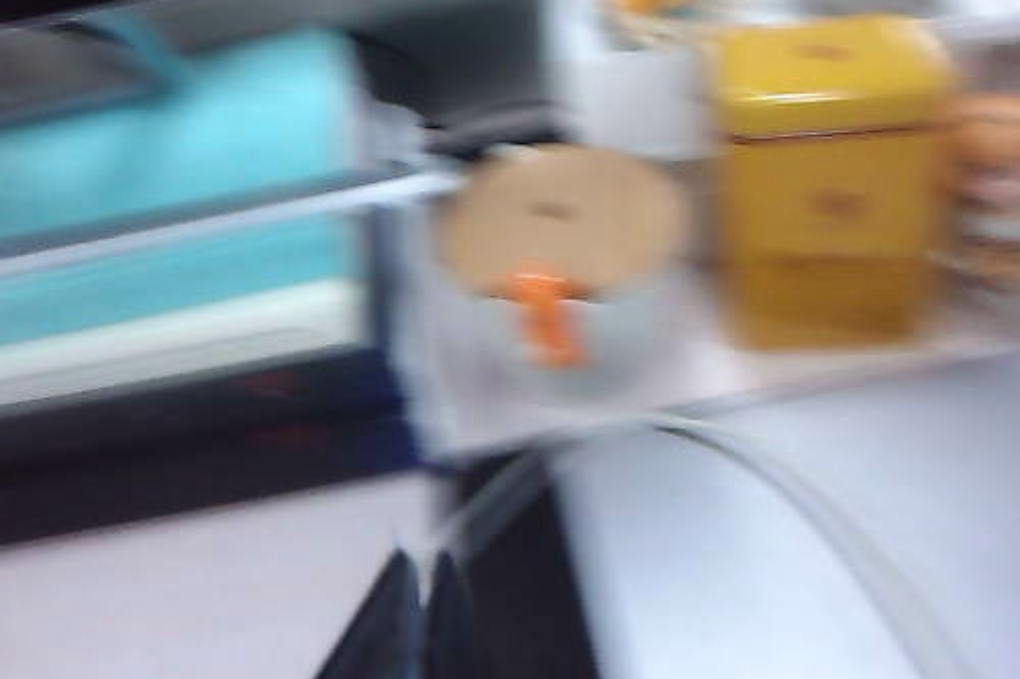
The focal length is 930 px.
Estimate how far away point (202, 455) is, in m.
0.385
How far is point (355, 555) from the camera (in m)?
0.368
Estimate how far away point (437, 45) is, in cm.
58.9
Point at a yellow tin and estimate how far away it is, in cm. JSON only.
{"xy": [829, 198], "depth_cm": 36.3}
